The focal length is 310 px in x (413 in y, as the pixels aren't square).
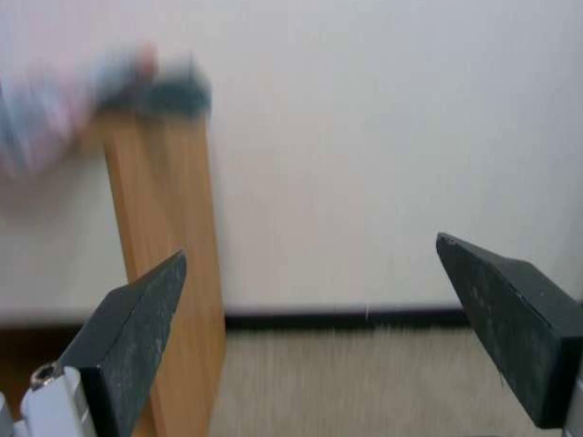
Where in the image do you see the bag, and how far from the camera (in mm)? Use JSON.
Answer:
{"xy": [39, 125], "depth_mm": 283}

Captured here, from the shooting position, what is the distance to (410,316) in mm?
799

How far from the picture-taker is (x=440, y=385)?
65.5 cm

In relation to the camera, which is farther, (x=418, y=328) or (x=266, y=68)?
(x=418, y=328)

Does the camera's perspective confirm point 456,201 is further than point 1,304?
Yes

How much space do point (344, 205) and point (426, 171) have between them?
188 millimetres

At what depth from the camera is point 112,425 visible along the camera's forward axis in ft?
0.255

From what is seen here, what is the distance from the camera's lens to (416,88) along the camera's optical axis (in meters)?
0.638

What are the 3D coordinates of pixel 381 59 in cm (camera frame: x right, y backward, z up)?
(17.9, -62.1, 23.9)

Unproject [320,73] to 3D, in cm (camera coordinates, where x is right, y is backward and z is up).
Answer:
(5.9, -62.8, 21.9)

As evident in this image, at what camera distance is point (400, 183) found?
696 mm

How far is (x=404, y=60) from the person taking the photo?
623mm

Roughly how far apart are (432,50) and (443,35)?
28 mm

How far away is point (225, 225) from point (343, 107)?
32.7cm

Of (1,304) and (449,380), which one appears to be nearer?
(1,304)

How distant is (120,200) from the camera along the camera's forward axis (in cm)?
32.6

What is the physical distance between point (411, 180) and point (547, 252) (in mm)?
379

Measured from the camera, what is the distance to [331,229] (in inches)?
28.58
